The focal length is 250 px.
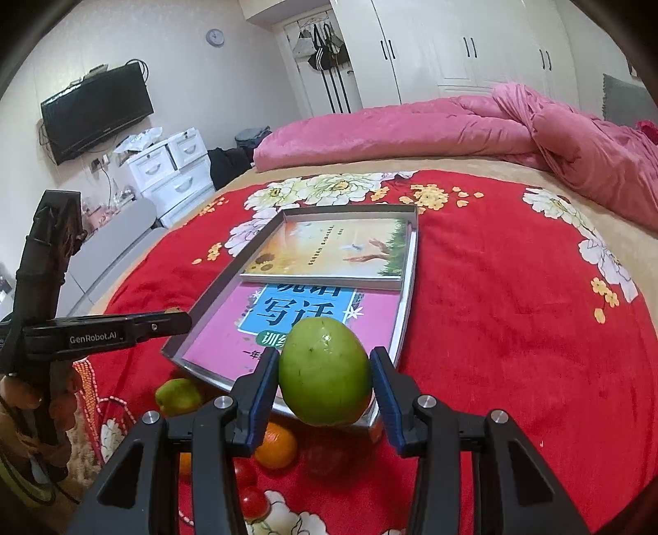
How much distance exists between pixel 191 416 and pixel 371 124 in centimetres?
82.2

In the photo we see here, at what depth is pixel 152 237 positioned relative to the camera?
1106mm

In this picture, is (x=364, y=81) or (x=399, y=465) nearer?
(x=399, y=465)

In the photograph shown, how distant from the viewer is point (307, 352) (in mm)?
99

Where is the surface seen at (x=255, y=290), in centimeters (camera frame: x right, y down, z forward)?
(-9.0, 0.3, 30.9)

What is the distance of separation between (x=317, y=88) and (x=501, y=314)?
11.576 ft

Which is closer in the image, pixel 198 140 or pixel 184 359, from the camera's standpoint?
pixel 184 359

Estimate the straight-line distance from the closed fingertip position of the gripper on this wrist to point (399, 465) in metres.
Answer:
0.094

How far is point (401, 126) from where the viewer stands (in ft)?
1.945

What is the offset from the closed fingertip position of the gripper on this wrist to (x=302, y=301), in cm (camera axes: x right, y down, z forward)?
(-2.7, -2.2, 14.5)

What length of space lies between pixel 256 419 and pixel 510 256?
29.6 centimetres

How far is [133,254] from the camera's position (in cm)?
101.2

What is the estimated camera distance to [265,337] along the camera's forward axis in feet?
0.811

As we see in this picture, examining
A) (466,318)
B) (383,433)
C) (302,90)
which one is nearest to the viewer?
(383,433)

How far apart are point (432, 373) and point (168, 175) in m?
1.596

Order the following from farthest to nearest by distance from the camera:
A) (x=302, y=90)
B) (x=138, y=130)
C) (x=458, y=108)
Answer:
(x=302, y=90), (x=138, y=130), (x=458, y=108)

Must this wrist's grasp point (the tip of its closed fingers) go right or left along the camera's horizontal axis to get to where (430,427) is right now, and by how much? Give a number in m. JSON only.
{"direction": "right", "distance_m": 0.029}

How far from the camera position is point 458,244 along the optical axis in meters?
0.276

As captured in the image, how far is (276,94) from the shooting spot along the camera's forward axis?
2.321 m

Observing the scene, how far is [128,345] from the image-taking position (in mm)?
116

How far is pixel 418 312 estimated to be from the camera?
0.745 feet

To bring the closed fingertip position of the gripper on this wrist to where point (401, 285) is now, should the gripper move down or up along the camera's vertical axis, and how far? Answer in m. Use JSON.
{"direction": "up", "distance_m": 0.039}

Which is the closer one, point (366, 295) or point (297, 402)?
point (297, 402)

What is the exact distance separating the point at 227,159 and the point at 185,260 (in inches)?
56.76

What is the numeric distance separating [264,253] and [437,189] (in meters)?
0.309

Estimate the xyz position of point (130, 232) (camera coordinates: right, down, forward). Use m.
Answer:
(-1.009, -0.286, 0.991)

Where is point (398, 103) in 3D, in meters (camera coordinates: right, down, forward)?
(0.711, -1.821, 1.928)
